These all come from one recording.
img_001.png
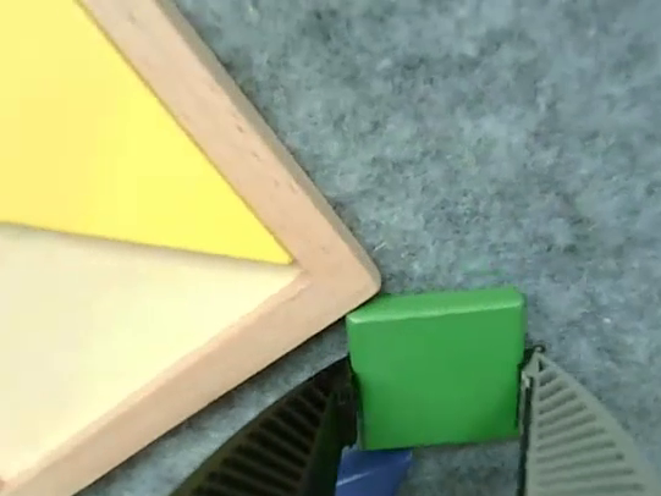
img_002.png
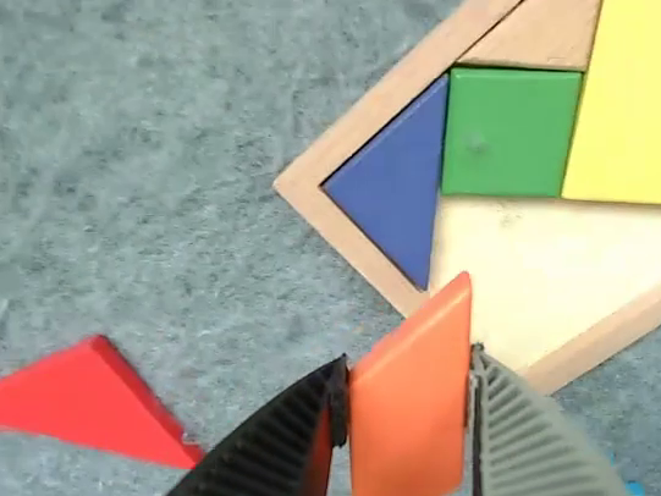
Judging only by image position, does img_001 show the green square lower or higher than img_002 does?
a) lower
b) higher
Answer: a
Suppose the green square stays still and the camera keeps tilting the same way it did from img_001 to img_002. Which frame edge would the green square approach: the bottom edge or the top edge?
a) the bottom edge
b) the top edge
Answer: b
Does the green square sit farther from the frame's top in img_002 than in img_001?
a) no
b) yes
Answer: a
